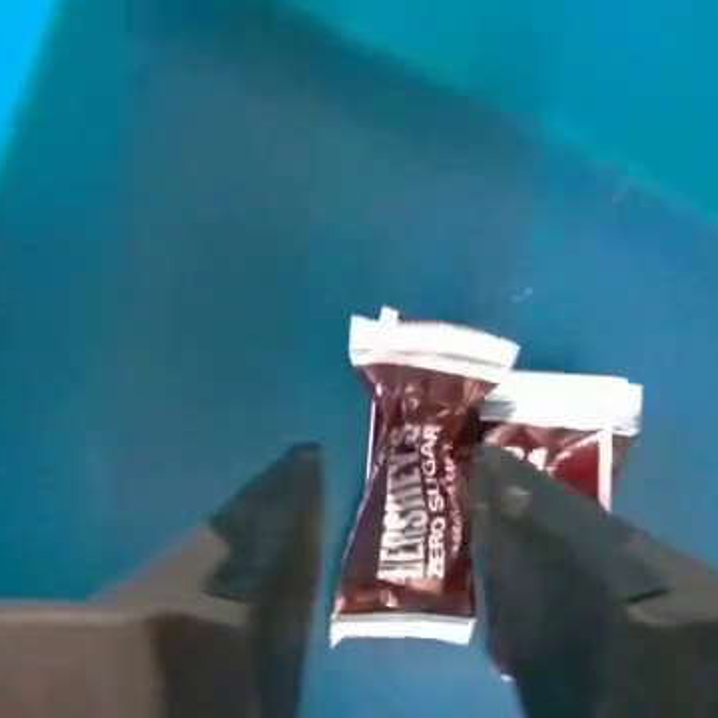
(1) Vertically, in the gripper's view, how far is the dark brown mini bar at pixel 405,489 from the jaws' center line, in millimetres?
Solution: down by 8
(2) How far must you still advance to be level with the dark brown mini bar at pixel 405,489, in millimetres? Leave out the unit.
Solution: 10
